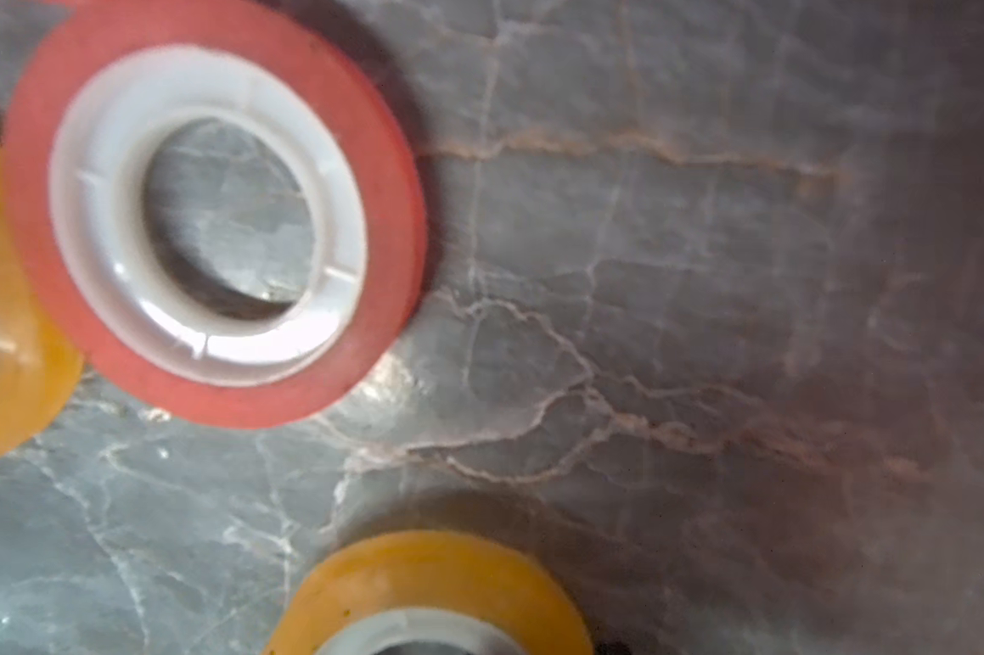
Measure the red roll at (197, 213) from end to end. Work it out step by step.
Real size ≈ 5.2 cm
Edges: (63, 328), (361, 74)
Apparent size = √((361 − 63)² + (328 − 74)²) = 392 px
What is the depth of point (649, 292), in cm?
8.2
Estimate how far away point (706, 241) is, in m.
0.08
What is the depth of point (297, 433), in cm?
9.0
